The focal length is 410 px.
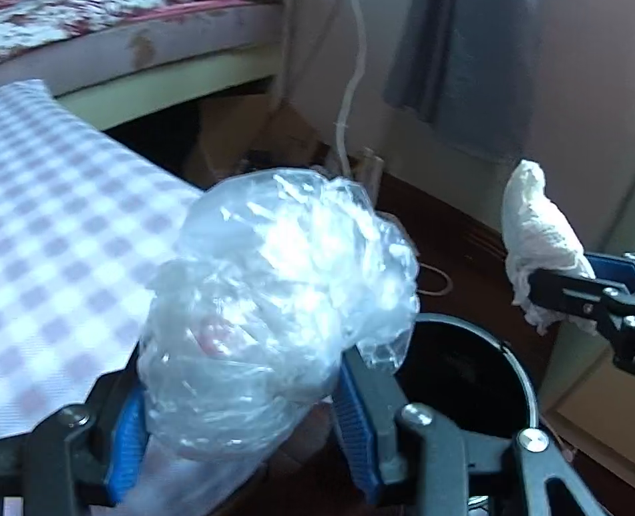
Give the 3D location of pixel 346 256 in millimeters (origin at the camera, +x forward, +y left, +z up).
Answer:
(99, -7, 0)

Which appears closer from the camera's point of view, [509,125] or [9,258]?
[9,258]

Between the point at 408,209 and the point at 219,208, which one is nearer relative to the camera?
the point at 219,208

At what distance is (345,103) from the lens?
101.2 cm

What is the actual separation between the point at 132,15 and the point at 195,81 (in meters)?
0.233

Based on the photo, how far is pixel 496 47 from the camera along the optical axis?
0.577m

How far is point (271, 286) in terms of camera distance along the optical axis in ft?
0.292

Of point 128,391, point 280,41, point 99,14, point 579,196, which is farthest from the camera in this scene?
point 280,41

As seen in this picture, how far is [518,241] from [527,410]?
1.030 ft

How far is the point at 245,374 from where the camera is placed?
8.6 cm

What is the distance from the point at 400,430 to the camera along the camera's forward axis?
79mm

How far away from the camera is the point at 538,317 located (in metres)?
0.184

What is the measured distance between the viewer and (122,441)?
0.225ft

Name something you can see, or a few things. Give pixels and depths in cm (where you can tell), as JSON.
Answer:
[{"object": "crumpled clear plastic bag", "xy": [276, 307]}, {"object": "black bin", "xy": [469, 374], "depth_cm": 49.6}]

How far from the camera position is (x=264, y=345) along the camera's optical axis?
0.287 feet

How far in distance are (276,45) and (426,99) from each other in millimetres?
456

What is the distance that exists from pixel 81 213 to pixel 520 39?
671mm

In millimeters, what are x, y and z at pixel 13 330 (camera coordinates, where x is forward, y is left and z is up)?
(162, 150, -40)
